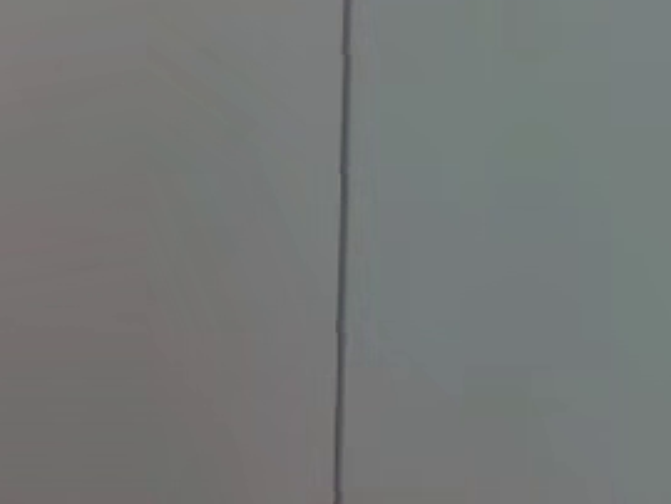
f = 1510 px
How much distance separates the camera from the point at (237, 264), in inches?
21.4 in
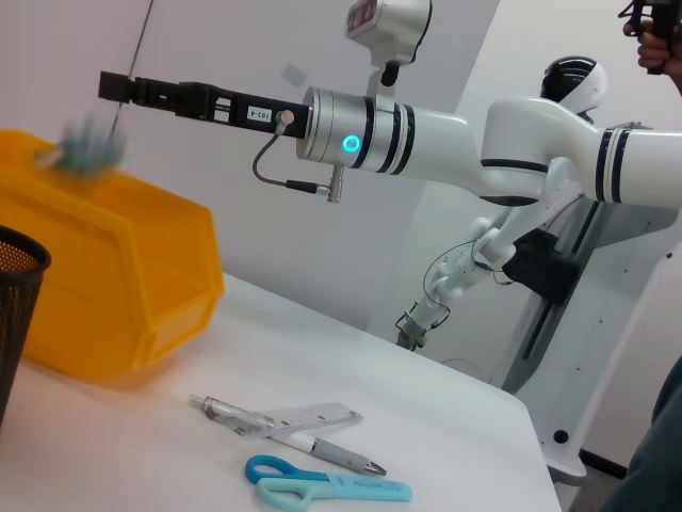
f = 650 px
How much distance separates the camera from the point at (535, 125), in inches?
23.4 in
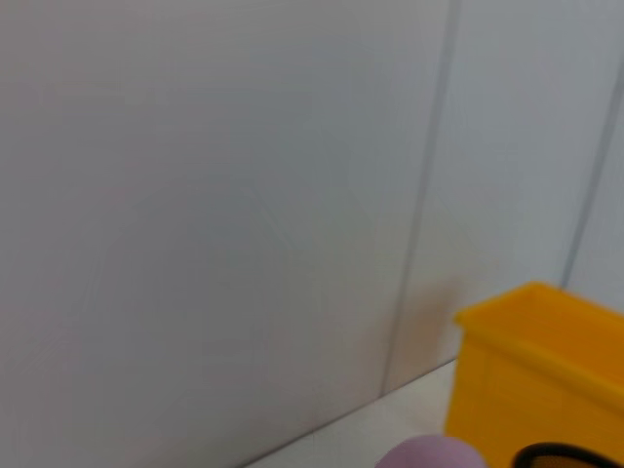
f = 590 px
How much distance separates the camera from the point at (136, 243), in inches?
13.1 in
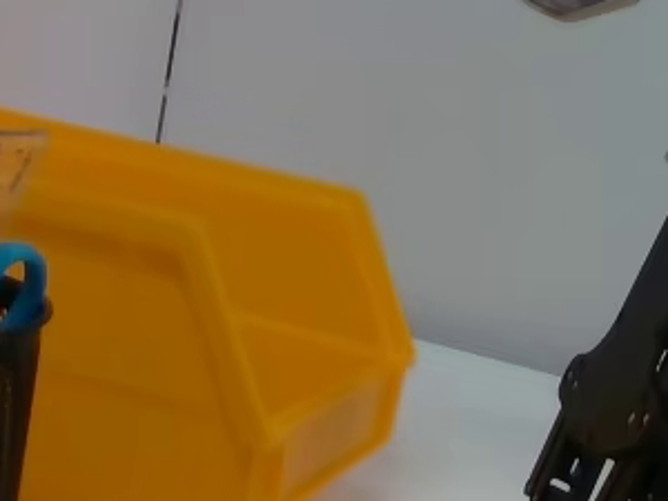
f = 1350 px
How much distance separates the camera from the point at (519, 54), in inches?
32.0 in
